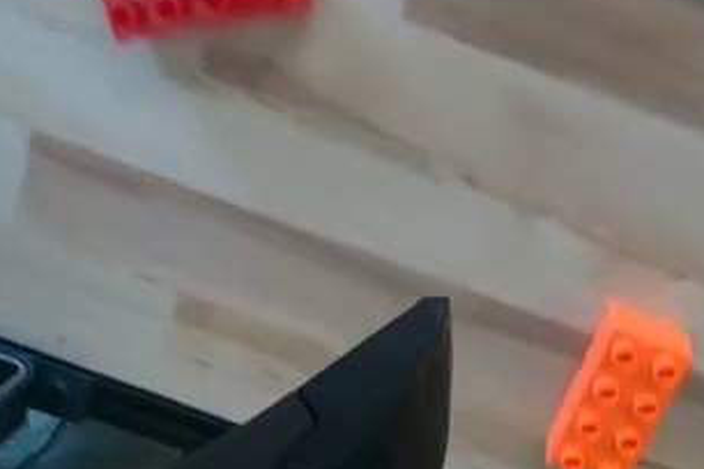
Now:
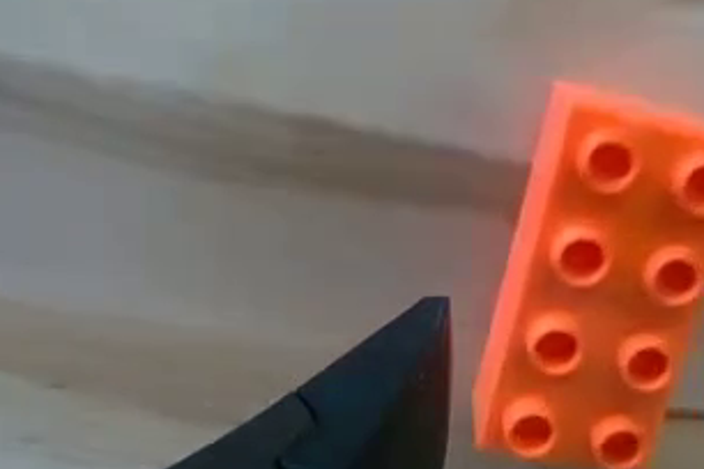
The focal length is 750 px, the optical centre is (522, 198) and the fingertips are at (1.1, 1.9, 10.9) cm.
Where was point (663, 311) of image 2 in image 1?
[639, 422]
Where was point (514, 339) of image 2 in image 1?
[570, 421]
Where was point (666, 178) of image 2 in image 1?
[648, 367]
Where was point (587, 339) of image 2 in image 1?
[603, 427]
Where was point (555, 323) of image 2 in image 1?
[589, 418]
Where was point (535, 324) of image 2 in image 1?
[581, 417]
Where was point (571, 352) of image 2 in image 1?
[594, 431]
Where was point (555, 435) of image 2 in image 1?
[581, 466]
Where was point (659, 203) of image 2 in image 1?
[644, 377]
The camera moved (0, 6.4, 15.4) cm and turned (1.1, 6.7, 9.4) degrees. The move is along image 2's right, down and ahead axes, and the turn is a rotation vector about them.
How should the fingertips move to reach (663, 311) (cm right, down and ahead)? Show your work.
Same point in image 1: (639, 422)
Lens distortion: small
With the camera's turn undone = (639, 422) rotated by (-1.1, -6.7, -9.4) degrees = (587, 420)
Shift in y = 420 - 311 = 109 px
Pixels from centre = 420 - 198 = 222 px
Depth = (focal length * move down - pixels from centre * move ahead) / shift = (750 * 6.4 - 222 * 15.4) / 109 = (4800 - 3418.8) / 109 = 1381.2 / 109 = 12.7 cm
Right of the camera = (x - centre x) * depth / focal length = (663 - 522) * 12.7 / 750 = 2.4 cm
Down from the camera = (y - centre y) * depth / focal length = (311 - 198) * 12.7 / 750 = 1.9 cm
Offset = (right, down, depth) - fingertips = (2.4, 1.9, 12.7) - (1.1, 1.9, 10.9) = (1.3, 0.0, 1.8) cm
Between the fingers? no
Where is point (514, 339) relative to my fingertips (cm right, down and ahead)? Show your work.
Same point in image 1: (570, 421)
Lens distortion: small
With the camera's turn undone = (570, 421) rotated by (-1.1, -6.7, -9.4) degrees = (520, 432)
Shift in y = 432 - 339 = 93 px
Pixels from centre = 432 - 198 = 234 px
Depth = (focal length * move down - pixels from centre * move ahead) / shift = (750 * 6.4 - 234 * 15.4) / 93 = (4800 - 3603.6) / 93 = 1196.4 / 93 = 12.9 cm
Right of the camera = (x - centre x) * depth / focal length = (514 - 522) * 12.9 / 750 = -0.1 cm
Down from the camera = (y - centre y) * depth / focal length = (339 - 198) * 12.9 / 750 = 2.4 cm
Offset = (right, down, depth) - fingertips = (-0.1, 2.4, 12.9) - (1.1, 1.9, 10.9) = (-1.2, 0.5, 2.0) cm
Between the fingers? no
